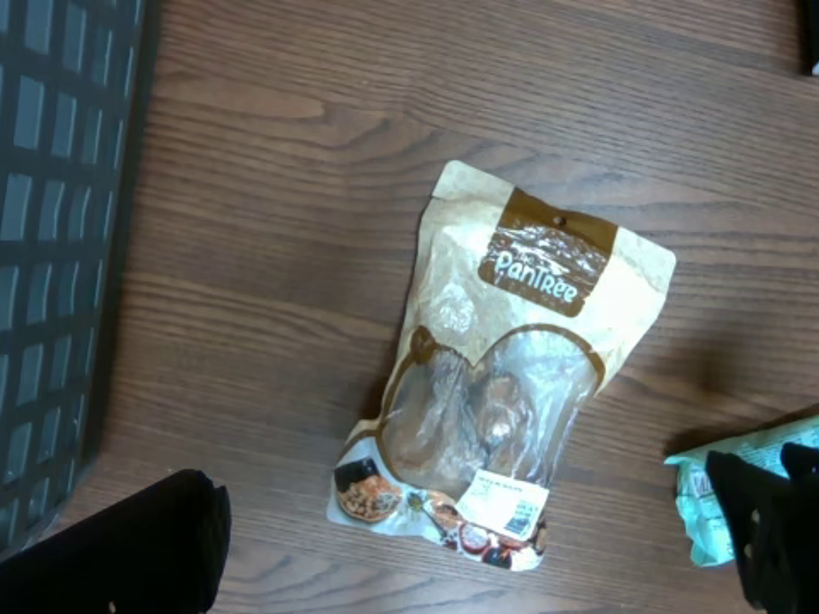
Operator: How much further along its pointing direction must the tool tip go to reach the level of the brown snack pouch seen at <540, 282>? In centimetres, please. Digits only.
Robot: 23.5
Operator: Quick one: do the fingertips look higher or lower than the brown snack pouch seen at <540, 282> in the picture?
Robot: lower
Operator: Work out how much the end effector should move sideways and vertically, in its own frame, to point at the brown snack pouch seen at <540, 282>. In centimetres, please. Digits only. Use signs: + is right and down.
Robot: (3.2, 6.0)
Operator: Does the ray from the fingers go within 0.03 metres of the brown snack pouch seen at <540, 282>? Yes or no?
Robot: no
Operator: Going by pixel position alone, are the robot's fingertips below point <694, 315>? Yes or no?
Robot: yes
